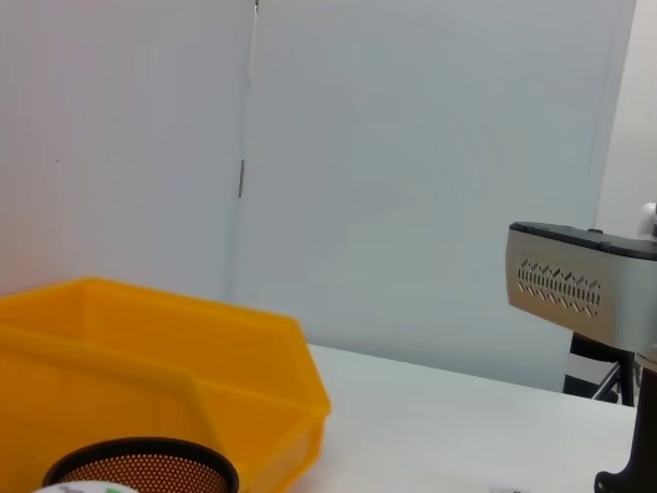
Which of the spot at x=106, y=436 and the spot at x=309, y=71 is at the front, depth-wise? the spot at x=106, y=436
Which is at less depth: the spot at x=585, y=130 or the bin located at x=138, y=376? the bin located at x=138, y=376
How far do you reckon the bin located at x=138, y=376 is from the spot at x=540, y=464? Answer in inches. 14.0 in
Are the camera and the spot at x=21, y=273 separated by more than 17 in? yes
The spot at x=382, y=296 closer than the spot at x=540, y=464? no
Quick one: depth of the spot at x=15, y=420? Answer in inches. 18.8 in
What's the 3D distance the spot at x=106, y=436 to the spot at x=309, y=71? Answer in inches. 20.3 in
